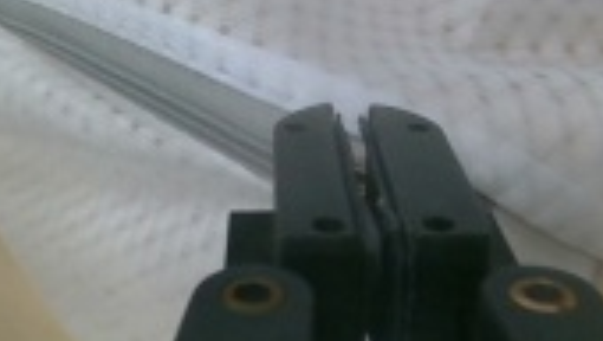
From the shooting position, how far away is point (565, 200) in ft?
0.371

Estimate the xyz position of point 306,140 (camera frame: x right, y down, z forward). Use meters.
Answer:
(0.001, -0.004, 0.093)

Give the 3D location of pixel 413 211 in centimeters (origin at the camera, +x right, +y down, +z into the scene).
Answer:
(1.1, 0.4, 7.6)

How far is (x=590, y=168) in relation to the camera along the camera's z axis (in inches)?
4.46

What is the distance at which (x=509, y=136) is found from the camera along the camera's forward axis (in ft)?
0.364

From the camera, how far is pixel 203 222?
145mm

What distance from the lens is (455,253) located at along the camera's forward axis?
0.237 feet

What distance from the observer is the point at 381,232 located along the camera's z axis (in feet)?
0.257

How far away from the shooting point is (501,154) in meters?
0.110

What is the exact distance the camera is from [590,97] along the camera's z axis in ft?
0.388

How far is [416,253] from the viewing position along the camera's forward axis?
7.2cm
